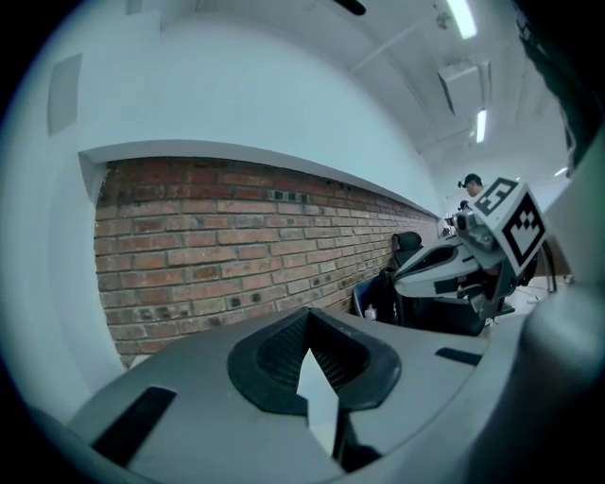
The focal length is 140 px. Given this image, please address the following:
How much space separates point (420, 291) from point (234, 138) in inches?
22.43

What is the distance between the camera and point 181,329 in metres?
0.347

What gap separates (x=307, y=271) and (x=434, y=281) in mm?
546

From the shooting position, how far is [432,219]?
263.2cm

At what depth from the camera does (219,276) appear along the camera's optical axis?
1.464ft

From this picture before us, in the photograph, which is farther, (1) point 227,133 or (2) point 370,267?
(2) point 370,267

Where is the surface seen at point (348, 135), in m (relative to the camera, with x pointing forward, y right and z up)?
(0.710, 0.260, 0.621)

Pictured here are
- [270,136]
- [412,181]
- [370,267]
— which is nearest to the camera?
[270,136]

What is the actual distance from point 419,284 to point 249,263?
50.4cm

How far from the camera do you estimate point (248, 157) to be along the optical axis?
1.491 ft

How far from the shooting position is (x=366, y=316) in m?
0.649

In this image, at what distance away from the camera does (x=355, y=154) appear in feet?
2.377

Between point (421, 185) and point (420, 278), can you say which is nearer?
point (420, 278)

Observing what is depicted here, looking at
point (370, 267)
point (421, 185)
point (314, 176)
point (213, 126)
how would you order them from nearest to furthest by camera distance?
point (213, 126) → point (314, 176) → point (370, 267) → point (421, 185)

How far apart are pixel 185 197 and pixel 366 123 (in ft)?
4.289

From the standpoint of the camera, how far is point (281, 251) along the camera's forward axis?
0.583 m

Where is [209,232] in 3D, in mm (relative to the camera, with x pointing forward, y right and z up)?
(443, -328, 31)

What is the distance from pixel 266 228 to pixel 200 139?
0.380 meters

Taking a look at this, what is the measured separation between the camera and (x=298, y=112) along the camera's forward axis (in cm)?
51.4

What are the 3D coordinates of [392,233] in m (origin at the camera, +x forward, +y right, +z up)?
(1.183, 0.808, 0.063)

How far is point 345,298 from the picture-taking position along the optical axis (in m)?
0.769

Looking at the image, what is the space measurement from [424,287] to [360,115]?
4.341ft

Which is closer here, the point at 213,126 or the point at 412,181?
the point at 213,126
